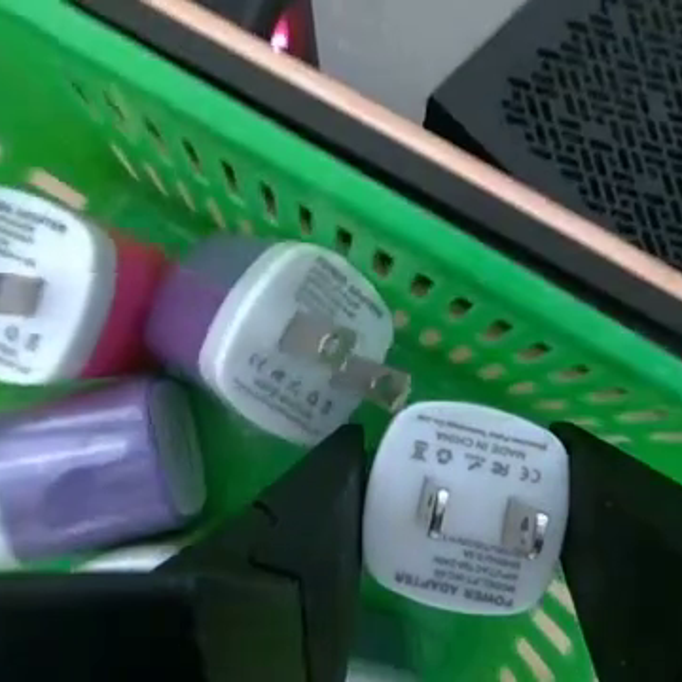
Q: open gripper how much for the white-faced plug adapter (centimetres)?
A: 2.9 cm
